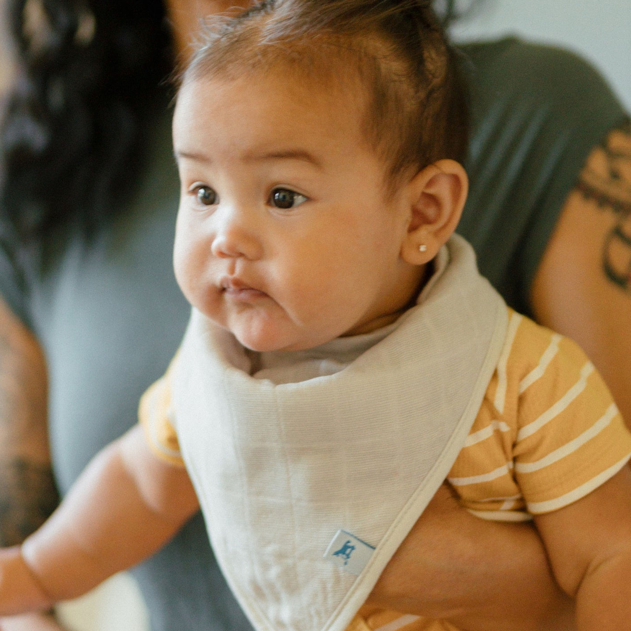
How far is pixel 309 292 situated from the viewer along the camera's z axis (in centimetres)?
56

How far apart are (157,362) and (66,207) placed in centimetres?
24

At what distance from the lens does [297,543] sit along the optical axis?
0.62 meters

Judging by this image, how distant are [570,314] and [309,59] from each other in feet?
1.13

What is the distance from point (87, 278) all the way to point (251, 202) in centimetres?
45

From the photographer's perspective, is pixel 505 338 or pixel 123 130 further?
pixel 123 130

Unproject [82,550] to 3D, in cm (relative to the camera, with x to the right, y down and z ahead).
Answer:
(-18, 18, 75)

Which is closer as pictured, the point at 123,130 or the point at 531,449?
the point at 531,449

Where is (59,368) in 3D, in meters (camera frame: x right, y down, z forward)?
(-0.26, 0.05, 0.96)

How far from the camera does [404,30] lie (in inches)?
23.2

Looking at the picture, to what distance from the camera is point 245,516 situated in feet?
2.07

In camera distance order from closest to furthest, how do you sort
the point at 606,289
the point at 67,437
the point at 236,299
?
the point at 236,299 → the point at 606,289 → the point at 67,437

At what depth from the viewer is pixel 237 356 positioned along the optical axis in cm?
65

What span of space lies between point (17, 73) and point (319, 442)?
0.72 metres

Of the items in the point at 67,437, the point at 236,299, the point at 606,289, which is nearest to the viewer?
the point at 236,299

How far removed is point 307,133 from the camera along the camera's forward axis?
546 mm

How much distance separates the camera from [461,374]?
2.03 feet

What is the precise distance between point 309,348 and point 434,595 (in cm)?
18

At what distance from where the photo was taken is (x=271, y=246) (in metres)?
0.55

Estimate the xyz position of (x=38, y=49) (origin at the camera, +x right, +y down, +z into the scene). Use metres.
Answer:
(-0.32, -0.31, 1.12)

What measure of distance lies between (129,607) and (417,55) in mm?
1669

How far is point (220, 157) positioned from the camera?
55 cm

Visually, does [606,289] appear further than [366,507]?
Yes
